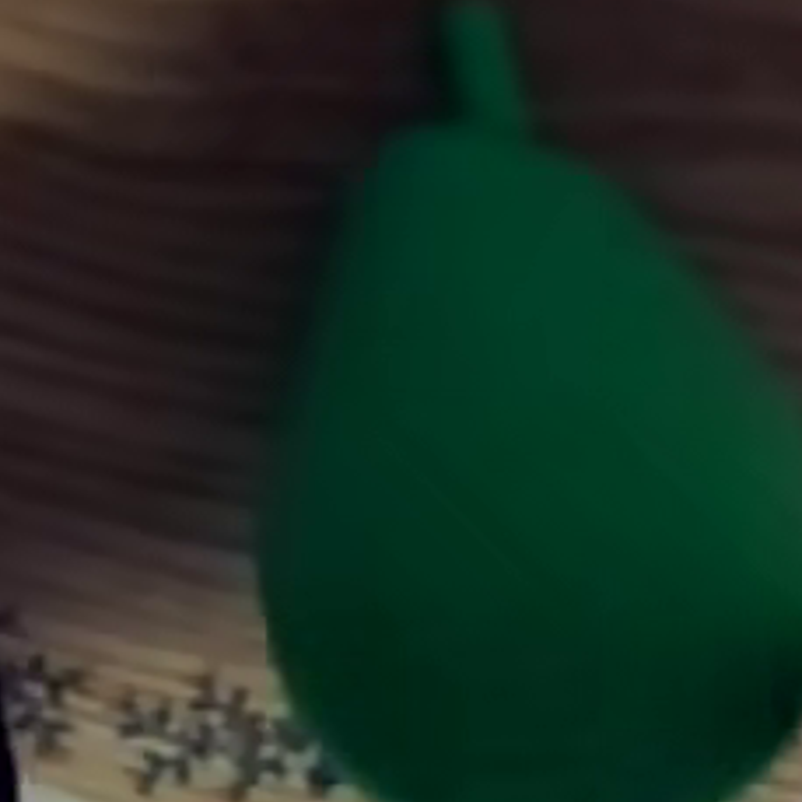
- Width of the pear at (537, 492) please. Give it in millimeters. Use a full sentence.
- Width-wise, the pear at (537, 492) comes in at 59 millimetres.
